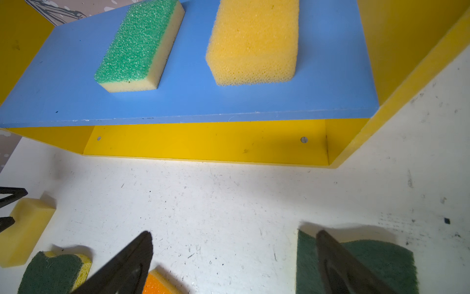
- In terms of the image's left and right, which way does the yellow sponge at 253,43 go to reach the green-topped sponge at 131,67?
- Left
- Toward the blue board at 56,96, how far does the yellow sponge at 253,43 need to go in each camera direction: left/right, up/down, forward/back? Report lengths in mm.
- 257 millimetres left; 10 millimetres down; 100 millimetres forward
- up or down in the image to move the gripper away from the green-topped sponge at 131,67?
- Down
